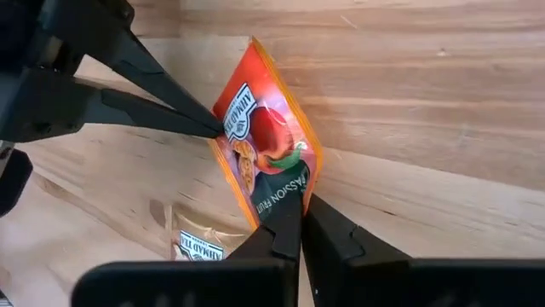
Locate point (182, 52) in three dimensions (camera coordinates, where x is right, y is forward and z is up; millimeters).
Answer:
(-53, 155, 58)

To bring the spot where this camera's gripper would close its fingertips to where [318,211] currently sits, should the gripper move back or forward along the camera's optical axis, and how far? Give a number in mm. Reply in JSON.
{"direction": "back", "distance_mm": 25}

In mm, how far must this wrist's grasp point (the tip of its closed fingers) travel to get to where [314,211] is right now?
25

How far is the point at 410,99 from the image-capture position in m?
0.096

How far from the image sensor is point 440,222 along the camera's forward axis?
0.095 m

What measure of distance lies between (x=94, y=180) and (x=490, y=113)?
0.266m

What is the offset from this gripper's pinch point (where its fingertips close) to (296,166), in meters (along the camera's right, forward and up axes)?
(-0.002, 0.010, 0.013)

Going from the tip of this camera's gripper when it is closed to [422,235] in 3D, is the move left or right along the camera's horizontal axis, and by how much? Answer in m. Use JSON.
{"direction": "right", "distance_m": 0.042}

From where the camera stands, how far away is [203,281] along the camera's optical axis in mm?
35

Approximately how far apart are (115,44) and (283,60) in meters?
0.076

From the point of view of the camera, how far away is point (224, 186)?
0.491 feet

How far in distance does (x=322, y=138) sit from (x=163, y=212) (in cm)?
12.4

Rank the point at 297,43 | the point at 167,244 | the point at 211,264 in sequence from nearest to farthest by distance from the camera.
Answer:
the point at 211,264, the point at 297,43, the point at 167,244

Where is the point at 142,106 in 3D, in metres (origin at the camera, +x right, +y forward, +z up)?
(-0.067, 0.138, 0.024)

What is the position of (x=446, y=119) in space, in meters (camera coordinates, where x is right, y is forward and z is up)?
(0.056, 0.091, 0.011)

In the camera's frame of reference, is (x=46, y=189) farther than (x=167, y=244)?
Yes

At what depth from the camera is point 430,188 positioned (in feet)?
0.315

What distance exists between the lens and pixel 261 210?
0.134 metres

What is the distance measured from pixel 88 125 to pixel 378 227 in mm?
234

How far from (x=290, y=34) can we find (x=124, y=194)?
171 mm

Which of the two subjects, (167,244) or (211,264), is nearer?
(211,264)

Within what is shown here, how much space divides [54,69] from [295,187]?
0.390 feet

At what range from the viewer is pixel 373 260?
5.6 cm

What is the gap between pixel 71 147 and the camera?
0.812 feet

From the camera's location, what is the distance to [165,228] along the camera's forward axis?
184 millimetres

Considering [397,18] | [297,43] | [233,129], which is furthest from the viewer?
[233,129]

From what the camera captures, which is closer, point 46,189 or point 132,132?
point 132,132
